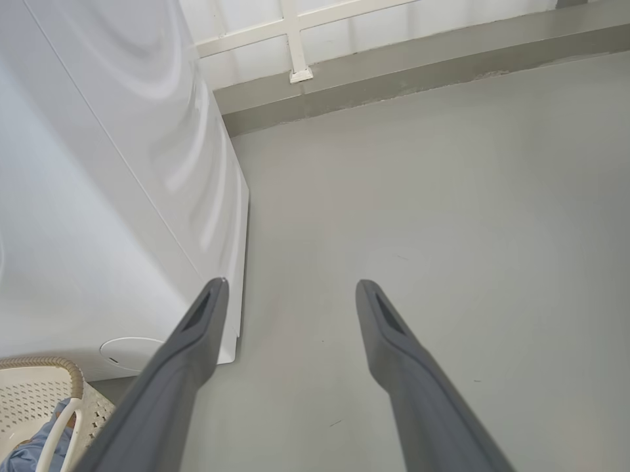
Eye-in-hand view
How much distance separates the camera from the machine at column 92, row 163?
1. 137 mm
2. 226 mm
2
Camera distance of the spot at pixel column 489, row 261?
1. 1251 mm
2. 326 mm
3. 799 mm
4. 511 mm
4
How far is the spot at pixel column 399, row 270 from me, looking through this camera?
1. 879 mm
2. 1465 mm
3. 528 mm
3
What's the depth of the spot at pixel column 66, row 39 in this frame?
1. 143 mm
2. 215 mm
2
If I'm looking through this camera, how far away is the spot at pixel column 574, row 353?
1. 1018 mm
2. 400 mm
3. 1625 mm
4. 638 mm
2
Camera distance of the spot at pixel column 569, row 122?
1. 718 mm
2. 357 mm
1
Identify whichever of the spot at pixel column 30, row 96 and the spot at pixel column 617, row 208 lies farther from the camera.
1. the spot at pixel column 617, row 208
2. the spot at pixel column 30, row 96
1
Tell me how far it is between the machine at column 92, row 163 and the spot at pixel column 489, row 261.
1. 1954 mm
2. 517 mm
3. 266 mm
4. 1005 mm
2
